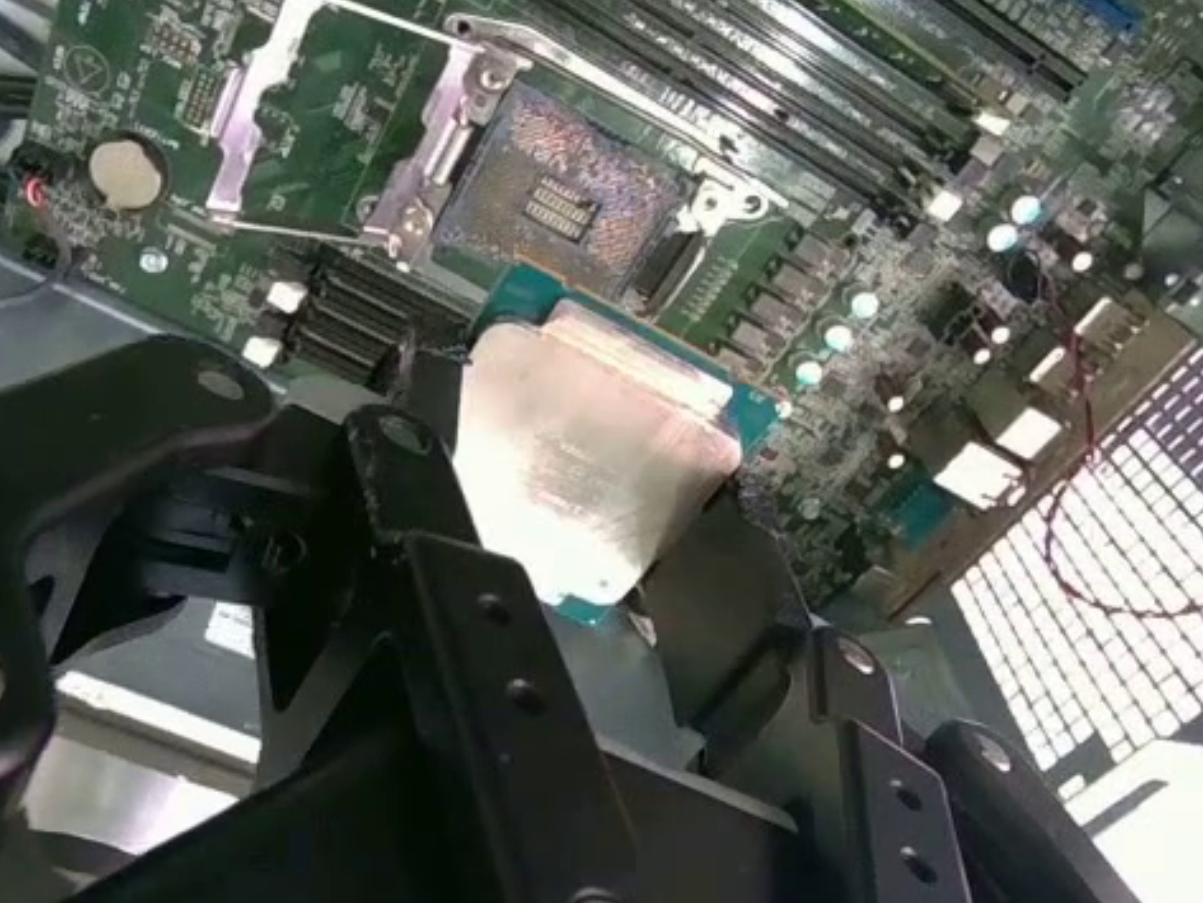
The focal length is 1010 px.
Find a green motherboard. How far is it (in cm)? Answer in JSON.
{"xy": [850, 143], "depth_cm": 27.6}
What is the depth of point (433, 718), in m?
0.076
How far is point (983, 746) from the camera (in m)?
0.111
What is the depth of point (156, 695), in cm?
20.4
